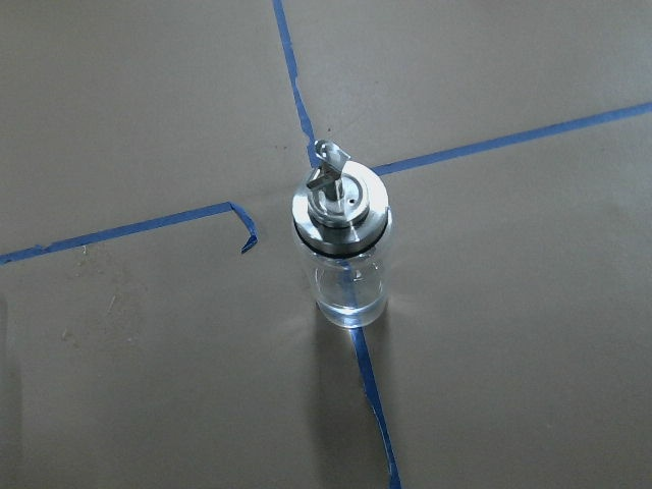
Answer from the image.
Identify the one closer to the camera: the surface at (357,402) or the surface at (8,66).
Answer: the surface at (357,402)
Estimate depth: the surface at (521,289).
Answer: 389 mm
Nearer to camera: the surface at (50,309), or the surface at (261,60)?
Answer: the surface at (50,309)
